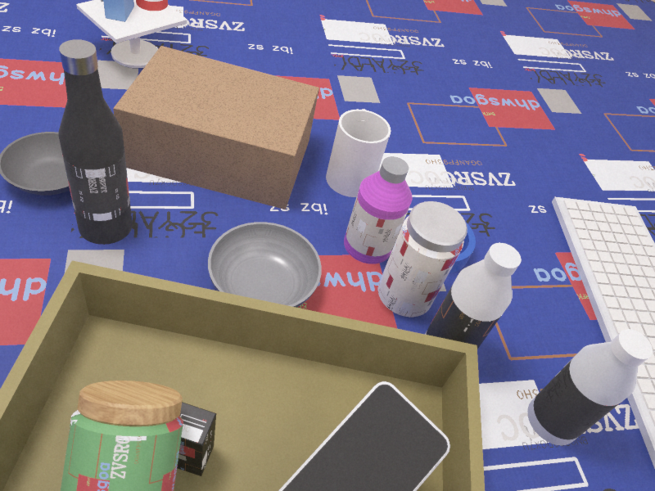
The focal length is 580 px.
The camera sees the bowl near (265, 263) at a depth of 68.5 centimetres.
The camera sees the bottle near (477, 298) at a depth of 55.0 centimetres.
The camera sees the spot at (495, 332) at a depth of 68.4 centimetres.
The camera sees the jar near (124, 438) at a depth of 39.8 centimetres.
